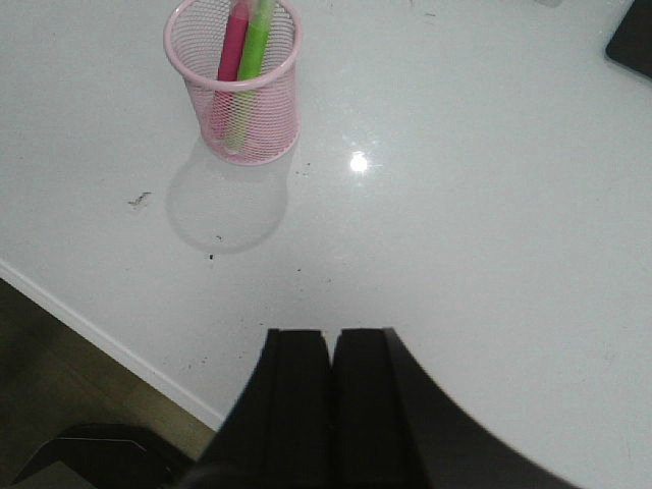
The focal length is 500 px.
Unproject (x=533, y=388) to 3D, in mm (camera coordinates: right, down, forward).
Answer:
(139, 103, 334)

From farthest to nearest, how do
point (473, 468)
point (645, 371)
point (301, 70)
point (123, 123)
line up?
point (301, 70) > point (123, 123) > point (645, 371) > point (473, 468)

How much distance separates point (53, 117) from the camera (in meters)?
0.416

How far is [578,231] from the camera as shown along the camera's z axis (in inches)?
15.07

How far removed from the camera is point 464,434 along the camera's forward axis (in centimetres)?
7.9

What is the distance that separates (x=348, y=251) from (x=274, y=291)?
0.206 ft

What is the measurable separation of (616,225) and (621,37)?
19.7 cm

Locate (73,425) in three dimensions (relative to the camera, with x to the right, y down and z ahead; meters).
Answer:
(-0.473, 0.366, 0.963)

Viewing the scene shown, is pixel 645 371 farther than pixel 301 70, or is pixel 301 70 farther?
pixel 301 70

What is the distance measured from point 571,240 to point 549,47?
193 mm

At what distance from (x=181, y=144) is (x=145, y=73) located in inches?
3.23

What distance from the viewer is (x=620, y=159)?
411 millimetres

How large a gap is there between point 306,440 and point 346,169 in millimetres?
333

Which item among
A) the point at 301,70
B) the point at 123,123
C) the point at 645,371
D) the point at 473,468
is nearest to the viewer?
the point at 473,468

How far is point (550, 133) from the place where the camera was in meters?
0.420

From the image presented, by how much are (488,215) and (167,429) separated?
2.657 ft

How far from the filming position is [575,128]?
42.3cm

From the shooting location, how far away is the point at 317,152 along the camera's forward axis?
0.408 metres

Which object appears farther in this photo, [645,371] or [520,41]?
[520,41]

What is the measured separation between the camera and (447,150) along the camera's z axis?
0.412 m

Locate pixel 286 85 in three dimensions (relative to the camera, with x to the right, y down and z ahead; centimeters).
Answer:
(-2.4, -9.9, 33.8)

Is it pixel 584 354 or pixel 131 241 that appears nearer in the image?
pixel 584 354

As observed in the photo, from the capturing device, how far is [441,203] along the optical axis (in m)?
0.391
